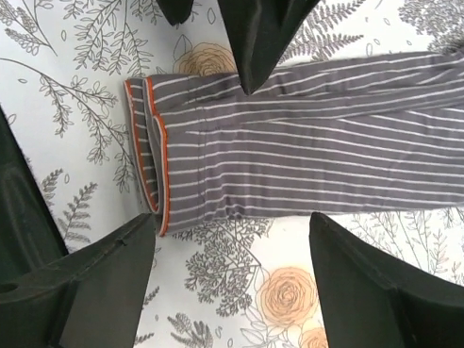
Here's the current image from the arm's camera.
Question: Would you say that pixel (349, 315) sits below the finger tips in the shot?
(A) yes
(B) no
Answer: A

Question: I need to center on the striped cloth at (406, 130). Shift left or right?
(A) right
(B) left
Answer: A

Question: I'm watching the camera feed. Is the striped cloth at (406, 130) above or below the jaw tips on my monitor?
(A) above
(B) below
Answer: A

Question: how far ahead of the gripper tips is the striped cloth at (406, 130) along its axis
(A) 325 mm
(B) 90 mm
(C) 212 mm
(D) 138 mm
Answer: B

